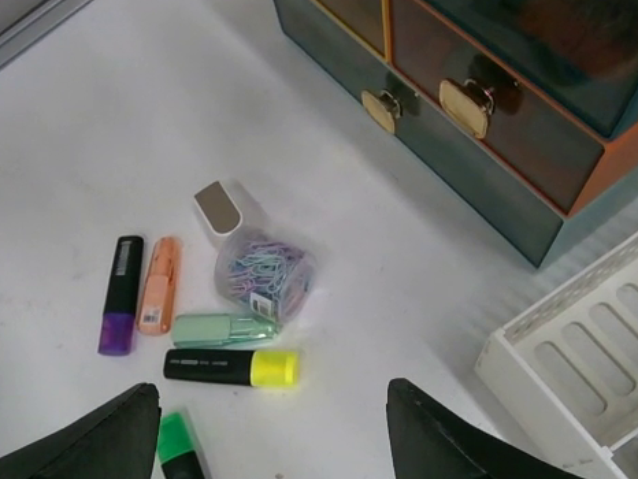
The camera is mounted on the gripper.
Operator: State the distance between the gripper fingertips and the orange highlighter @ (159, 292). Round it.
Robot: 31 cm
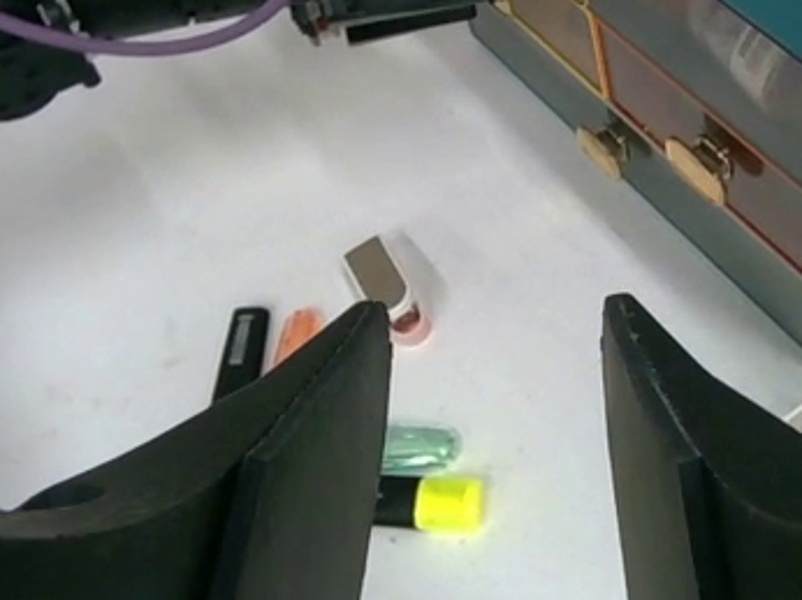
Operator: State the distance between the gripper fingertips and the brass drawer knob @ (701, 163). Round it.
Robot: 28 cm
